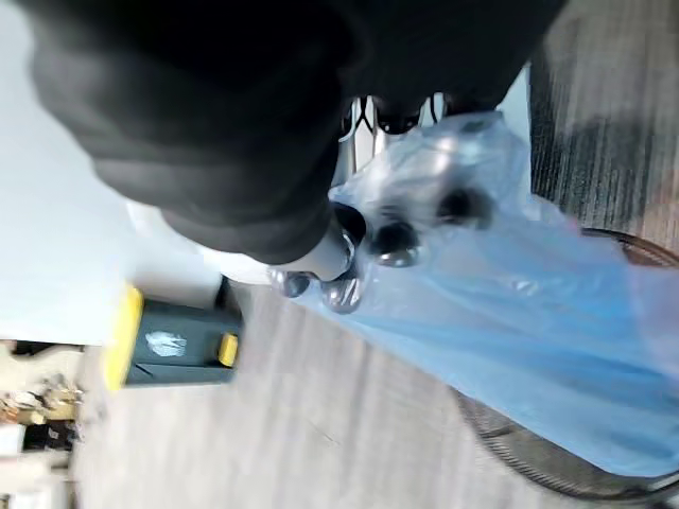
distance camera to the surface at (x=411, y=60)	6 centimeters.
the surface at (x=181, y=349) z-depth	120 centimeters.
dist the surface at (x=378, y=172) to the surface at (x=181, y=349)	125 centimeters.
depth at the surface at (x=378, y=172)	12 centimeters.
